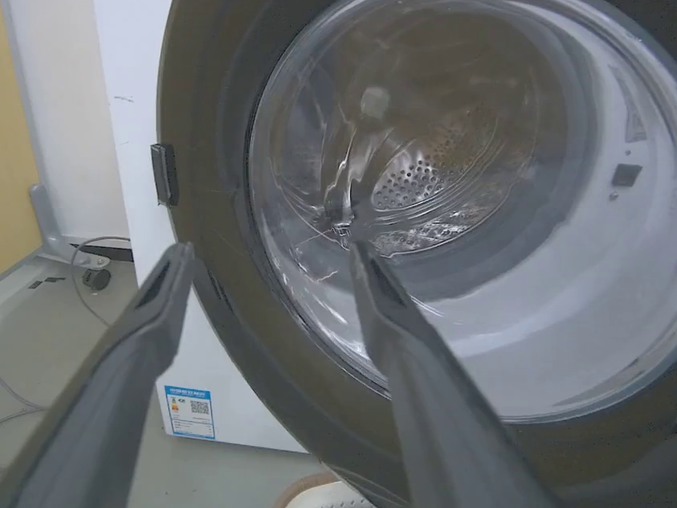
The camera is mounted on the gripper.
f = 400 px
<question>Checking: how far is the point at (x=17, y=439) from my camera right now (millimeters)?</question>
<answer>579 millimeters</answer>
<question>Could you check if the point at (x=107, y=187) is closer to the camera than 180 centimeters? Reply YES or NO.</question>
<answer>YES</answer>
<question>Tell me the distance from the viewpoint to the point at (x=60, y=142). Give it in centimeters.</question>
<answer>87.0 centimeters</answer>
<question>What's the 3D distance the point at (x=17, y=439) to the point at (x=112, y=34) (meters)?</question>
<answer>0.656 meters</answer>
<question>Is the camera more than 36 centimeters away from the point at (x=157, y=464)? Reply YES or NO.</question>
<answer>YES</answer>
